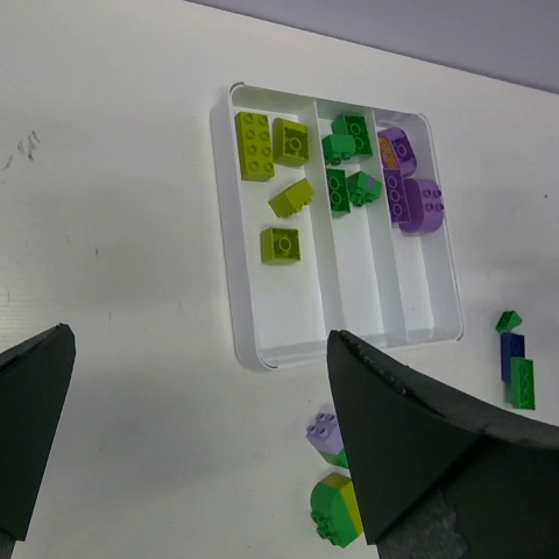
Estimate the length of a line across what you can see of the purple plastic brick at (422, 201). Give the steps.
Real span ≈ 5.9 cm
Endpoints: (420, 231), (424, 179)
Span in the image = √((424 - 420)² + (231 - 179)²) = 52 px
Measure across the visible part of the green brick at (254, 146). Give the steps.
Real span ≈ 6.6 cm
Endpoints: (251, 113), (258, 180)
Span in the image = √((258 - 251)² + (180 - 113)²) = 67 px
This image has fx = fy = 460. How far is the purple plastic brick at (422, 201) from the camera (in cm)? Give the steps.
Depth = focal length · real span / span in the image = 460 · 5.9 / 52 = 52.2 cm
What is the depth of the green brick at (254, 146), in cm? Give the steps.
Depth = focal length · real span / span in the image = 460 · 6.6 / 67 = 45.3 cm
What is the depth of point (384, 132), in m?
0.527
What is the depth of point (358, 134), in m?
0.507
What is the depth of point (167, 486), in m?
0.382
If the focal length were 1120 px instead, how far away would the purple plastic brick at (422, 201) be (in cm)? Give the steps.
Depth = focal length · real span / span in the image = 1120 · 5.9 / 52 = 127.1 cm
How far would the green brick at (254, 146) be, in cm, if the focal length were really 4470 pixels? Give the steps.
Depth = focal length · real span / span in the image = 4470 · 6.6 / 67 = 440.3 cm
